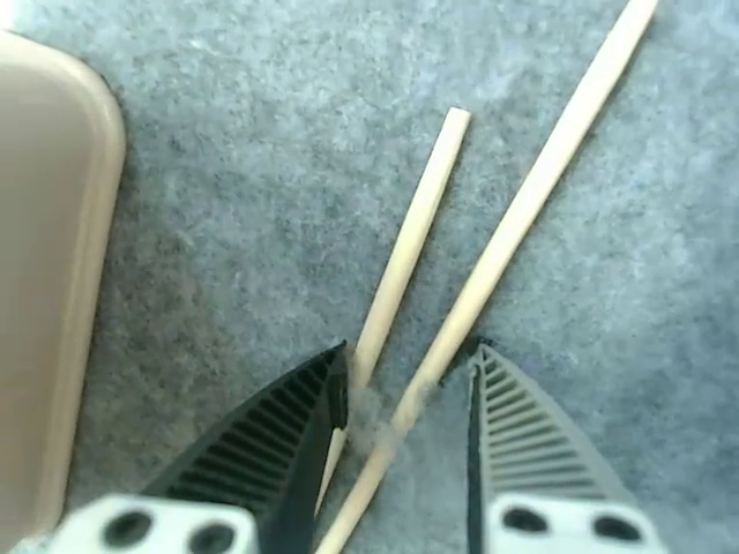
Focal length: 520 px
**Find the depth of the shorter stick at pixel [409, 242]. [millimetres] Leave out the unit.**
112

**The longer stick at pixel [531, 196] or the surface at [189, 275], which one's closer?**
longer stick at pixel [531, 196]

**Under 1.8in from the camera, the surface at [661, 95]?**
Nope.

